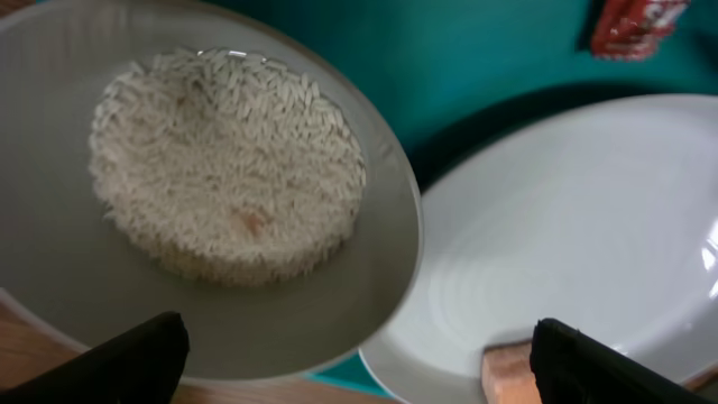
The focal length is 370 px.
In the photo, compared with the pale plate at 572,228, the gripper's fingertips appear lower.
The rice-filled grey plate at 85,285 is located 102mm from the end effector's fingertips.
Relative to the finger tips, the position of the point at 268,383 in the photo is lower.
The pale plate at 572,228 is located 109mm from the end effector's fingertips.
